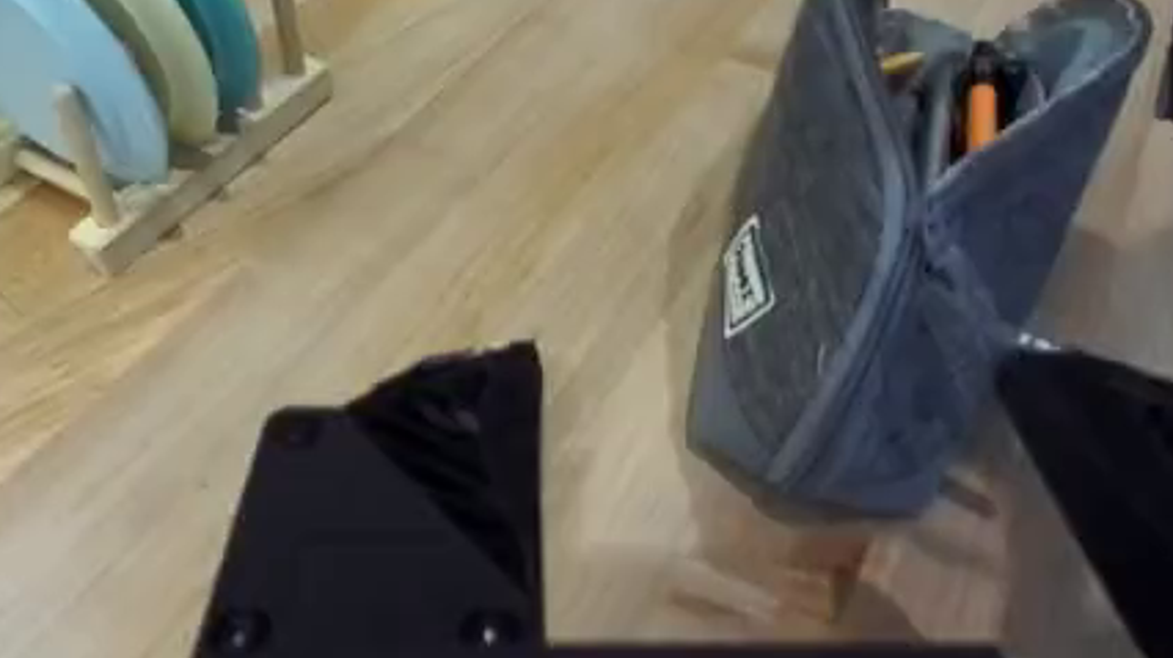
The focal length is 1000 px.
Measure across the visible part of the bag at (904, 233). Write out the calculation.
Physical span ≈ 10.0 cm
Endpoints: (742, 168), (1041, 288)
Apparent span = √((1041 - 742)² + (288 - 168)²) = 322 px
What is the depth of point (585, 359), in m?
0.338
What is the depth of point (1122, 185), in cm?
41.8
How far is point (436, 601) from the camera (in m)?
0.108
